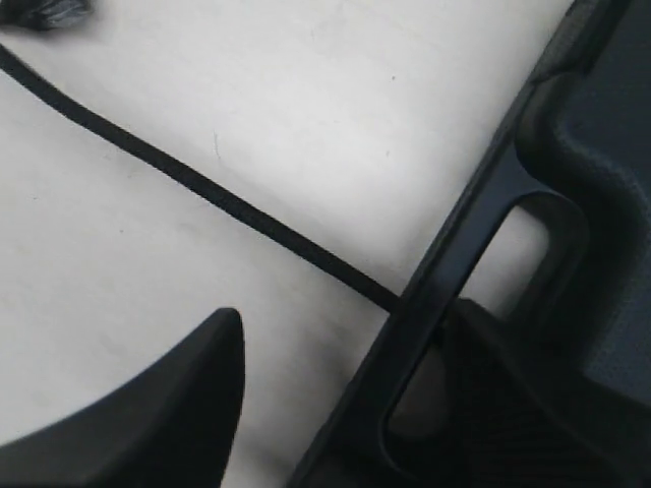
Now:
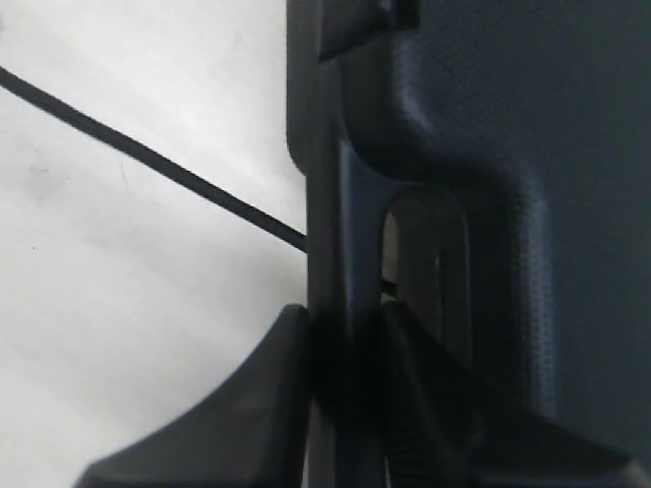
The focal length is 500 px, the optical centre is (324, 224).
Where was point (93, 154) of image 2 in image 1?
[184, 123]
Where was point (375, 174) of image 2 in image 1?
moved
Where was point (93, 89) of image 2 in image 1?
[185, 47]
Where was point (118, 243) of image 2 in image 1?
[210, 229]
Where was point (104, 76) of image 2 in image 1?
[198, 31]
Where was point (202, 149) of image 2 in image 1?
[309, 120]
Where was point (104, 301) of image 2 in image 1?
[193, 295]
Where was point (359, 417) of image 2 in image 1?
moved
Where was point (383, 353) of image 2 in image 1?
on the gripper
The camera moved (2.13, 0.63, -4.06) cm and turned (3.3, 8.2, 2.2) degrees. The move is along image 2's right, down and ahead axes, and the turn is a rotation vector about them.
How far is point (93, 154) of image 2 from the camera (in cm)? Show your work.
Same point in image 1: (184, 123)
Lens distortion: small
Corrected for the turn = (184, 123) rotated by (-3.3, -8.2, -2.2) degrees = (101, 155)
Parallax in x = 101 − 93 = 8 px, too small to triangulate
Depth ≈ 22.1 cm
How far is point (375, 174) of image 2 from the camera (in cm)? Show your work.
Same point in image 1: it moved, so can't triangulate
Depth ≈ 10.7 cm
